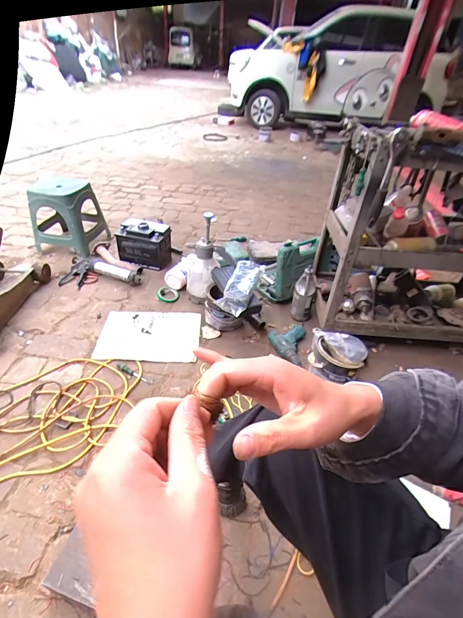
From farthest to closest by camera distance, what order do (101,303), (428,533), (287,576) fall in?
(101,303)
(287,576)
(428,533)

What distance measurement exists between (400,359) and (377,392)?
1.09 meters

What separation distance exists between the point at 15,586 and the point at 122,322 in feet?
2.57

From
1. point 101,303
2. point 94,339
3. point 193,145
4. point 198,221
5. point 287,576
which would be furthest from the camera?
point 193,145

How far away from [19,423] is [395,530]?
3.122 feet

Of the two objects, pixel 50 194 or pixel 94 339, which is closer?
pixel 94 339

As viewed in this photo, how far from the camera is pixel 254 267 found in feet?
4.01

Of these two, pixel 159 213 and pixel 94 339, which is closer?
pixel 94 339

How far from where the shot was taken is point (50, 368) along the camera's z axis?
105.6cm

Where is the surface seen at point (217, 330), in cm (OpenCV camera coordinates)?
(-5.6, 8.4, 123.5)

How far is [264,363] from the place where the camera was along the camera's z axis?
0.806 ft

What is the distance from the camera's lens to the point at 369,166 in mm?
847

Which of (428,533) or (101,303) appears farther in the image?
(101,303)

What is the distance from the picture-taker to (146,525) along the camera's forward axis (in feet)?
0.45

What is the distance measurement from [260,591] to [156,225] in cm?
130.3

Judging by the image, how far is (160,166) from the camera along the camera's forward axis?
2.37 meters

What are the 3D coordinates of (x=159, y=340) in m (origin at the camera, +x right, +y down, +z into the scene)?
(-0.270, 0.118, 1.201)

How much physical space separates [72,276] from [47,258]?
8.31 inches

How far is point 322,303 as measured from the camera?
127.5 cm

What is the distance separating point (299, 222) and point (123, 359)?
144.4cm

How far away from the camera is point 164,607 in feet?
0.41

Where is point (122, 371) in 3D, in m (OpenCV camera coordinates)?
(-0.366, 0.208, 1.068)

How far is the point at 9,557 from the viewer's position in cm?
68.2
